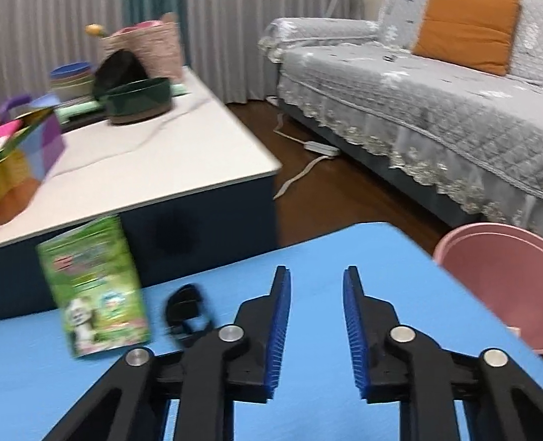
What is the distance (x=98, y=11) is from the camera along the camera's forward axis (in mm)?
1382

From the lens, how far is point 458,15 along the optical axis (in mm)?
943

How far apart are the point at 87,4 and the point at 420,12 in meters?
2.002

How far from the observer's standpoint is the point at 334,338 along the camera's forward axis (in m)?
0.254

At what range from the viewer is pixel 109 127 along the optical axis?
19.38 inches

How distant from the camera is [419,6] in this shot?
4.060 feet

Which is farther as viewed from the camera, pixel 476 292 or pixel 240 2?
pixel 240 2

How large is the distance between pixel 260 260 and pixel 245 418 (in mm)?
177

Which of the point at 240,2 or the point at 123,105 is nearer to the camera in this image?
the point at 123,105

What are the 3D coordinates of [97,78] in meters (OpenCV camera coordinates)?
(-0.412, -0.308, 0.575)

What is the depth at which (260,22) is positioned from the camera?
5.881 feet

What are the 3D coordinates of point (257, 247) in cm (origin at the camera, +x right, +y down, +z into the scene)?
(-1.5, 3.1, 34.7)

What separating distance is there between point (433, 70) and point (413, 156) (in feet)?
1.205

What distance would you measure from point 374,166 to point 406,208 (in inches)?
7.13

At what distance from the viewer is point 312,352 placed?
0.244 metres

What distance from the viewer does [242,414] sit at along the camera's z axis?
203 mm

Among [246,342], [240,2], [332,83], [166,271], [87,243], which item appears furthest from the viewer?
[240,2]

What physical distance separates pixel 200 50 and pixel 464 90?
5.680 ft

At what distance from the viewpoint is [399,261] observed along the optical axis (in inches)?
12.69

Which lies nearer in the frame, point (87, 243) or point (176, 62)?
point (87, 243)

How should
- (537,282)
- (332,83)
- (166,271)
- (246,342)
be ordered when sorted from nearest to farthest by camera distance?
(246,342) < (166,271) < (537,282) < (332,83)

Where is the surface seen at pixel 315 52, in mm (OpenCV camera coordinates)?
(179, -756, 1244)

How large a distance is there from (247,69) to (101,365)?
82.74 inches
